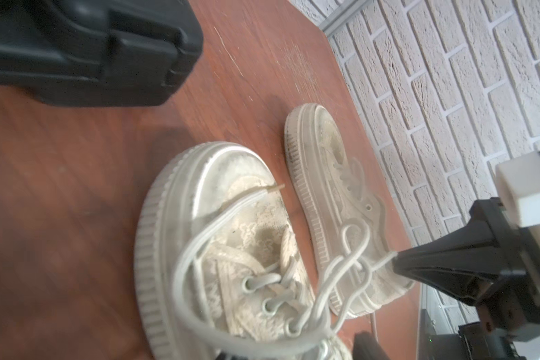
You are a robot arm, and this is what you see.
Relative to the hand, does the black plastic case at (90, 53) fall on the left or right? left
In gripper-forward terms, how far away is the black plastic case at (90, 53) from the tips (metres)? No need to be exact. Just the number. 0.05
For the hand to aim right at the black plastic case at (90, 53), up or down according to its camera? up
